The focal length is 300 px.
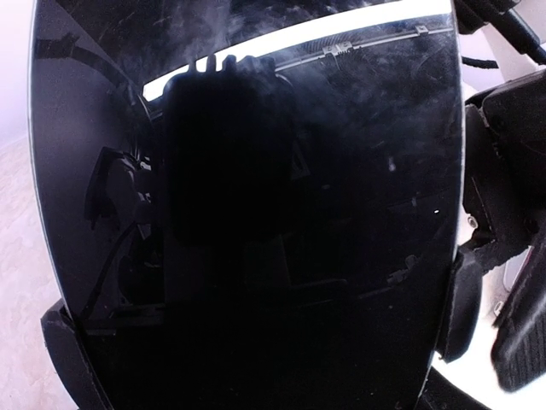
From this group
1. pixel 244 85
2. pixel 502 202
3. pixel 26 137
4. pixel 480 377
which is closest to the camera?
pixel 244 85

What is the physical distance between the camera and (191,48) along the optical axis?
0.146 ft

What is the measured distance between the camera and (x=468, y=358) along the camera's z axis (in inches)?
7.38

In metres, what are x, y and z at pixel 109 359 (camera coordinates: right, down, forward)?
(-0.038, 0.036, 0.057)

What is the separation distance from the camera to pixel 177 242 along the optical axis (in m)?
0.052

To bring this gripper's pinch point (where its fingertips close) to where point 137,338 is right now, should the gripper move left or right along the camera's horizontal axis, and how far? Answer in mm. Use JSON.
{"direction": "left", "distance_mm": 30}

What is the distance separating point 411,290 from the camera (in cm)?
5.7

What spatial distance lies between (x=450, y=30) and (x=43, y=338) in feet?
1.036

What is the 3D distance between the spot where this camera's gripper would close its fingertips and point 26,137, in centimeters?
59.2

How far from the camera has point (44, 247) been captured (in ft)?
0.830

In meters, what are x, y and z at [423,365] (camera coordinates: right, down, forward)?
(0.038, 0.040, 0.062)

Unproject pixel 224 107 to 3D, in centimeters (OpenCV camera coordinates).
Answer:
(-0.8, -1.6, 4.6)

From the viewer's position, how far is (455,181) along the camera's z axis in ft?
0.173

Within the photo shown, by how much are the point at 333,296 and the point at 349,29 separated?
0.160 ft

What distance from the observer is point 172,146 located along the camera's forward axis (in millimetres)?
48

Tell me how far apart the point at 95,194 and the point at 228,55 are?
3.4cm

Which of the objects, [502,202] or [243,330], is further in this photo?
[502,202]

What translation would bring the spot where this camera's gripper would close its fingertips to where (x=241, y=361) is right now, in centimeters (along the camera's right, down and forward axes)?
(-0.8, -1.8, -3.7)

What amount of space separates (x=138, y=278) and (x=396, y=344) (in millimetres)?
57

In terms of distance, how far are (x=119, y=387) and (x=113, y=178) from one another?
51 millimetres

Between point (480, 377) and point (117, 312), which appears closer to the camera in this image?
point (117, 312)

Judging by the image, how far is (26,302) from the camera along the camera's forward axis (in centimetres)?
21.0

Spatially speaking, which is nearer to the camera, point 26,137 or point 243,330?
point 243,330

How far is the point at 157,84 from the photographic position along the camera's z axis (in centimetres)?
4.6

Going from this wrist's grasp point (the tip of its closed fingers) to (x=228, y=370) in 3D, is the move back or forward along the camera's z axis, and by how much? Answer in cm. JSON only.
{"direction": "back", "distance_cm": 3.6}

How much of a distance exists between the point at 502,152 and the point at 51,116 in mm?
136

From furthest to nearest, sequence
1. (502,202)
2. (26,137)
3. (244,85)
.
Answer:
(26,137), (502,202), (244,85)
